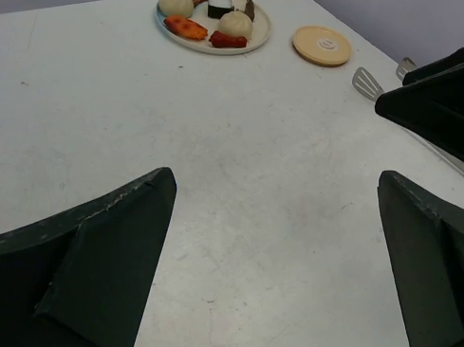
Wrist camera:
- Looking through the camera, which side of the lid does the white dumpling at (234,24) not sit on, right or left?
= right
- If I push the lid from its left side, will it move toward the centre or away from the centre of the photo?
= away from the centre
